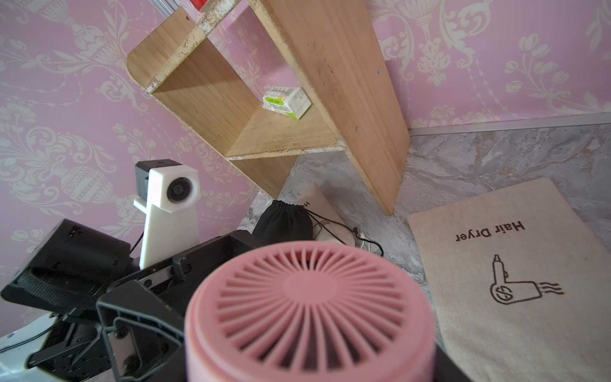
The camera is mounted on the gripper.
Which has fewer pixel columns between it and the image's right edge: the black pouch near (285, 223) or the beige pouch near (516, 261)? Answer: the beige pouch
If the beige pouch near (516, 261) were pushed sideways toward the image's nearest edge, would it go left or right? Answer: right
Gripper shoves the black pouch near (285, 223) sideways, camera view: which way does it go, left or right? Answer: left
